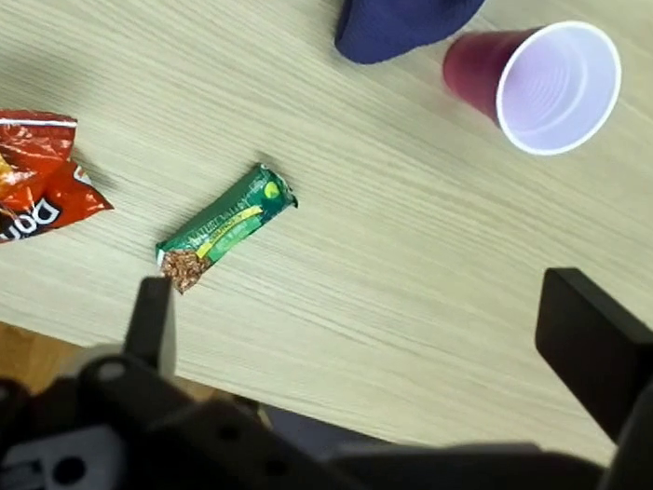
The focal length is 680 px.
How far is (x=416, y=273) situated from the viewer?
661 mm

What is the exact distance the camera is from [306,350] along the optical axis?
66.1 cm

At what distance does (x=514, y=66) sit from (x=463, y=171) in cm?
12.9

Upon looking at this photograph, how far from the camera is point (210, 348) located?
2.067 ft

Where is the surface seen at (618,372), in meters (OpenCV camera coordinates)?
(0.052, 0.023, 0.134)

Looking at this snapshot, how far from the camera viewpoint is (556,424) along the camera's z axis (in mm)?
787

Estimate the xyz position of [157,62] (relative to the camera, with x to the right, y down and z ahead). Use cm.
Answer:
(-13.2, -14.3, 51.7)

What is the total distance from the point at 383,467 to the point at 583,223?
64.6 centimetres

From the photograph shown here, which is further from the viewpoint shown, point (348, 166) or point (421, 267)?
point (421, 267)

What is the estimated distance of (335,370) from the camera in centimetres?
67.9

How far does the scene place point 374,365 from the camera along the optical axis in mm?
690

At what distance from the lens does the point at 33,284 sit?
1.819 feet

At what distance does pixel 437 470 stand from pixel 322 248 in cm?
53.0

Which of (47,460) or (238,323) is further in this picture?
(238,323)

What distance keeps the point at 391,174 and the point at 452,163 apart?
57 mm

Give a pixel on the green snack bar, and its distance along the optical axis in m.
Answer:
(230, 222), 0.556 m

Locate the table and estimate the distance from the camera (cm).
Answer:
(204, 81), 53.4 cm

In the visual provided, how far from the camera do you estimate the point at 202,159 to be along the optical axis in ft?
1.83

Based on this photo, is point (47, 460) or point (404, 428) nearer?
point (47, 460)
